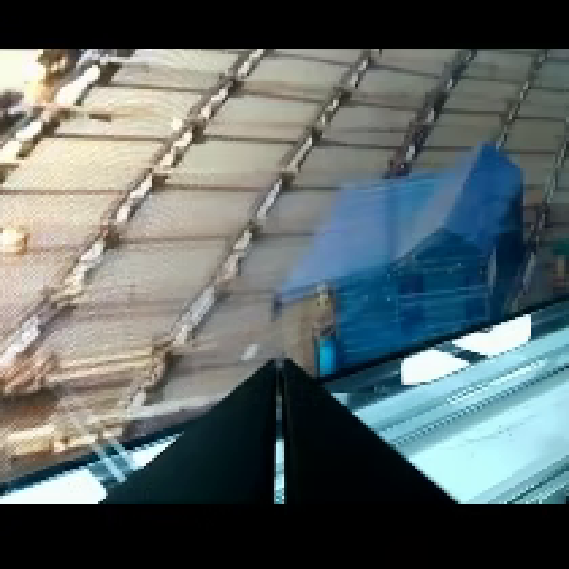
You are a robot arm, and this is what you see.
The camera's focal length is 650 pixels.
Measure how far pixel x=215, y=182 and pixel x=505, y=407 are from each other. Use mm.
304 mm
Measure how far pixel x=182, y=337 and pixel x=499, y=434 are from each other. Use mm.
290 mm
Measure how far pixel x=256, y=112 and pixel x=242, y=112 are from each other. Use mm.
8 mm
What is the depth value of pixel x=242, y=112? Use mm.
309 mm
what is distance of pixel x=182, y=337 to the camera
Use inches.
12.4 in
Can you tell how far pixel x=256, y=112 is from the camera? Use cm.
31.4 cm
